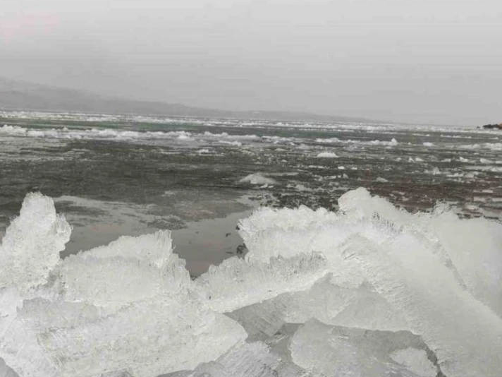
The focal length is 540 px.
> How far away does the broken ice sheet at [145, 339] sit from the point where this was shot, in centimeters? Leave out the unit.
122.1
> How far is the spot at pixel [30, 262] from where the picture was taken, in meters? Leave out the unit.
1.431
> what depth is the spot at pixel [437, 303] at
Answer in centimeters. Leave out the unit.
126.4
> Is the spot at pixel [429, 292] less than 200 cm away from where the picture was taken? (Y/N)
Y.
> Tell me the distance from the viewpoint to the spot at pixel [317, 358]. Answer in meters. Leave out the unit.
1.257
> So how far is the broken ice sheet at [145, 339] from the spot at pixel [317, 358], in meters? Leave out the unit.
0.402
